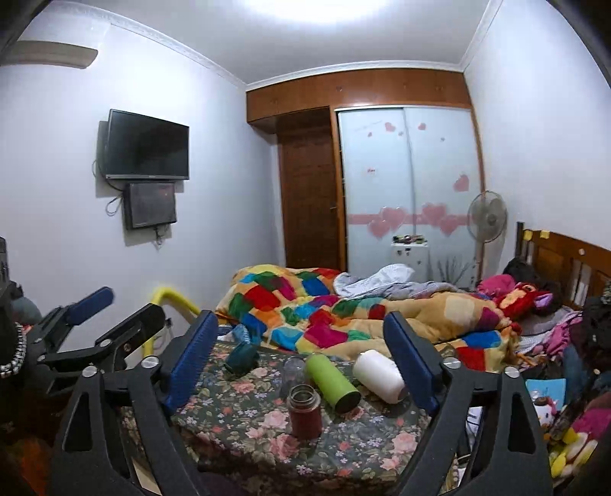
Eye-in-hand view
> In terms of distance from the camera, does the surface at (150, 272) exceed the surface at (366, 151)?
No.
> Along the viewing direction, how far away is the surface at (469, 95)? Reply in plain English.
1.56 m, roughly.
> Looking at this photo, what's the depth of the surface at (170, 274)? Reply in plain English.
Its depth is about 1.53 m.
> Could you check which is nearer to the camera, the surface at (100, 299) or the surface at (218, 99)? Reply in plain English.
The surface at (100, 299), I think.
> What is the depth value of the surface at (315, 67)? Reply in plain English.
It's roughly 2.01 m from the lens.
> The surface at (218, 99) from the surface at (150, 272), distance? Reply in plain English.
Estimated: 1.77 m.
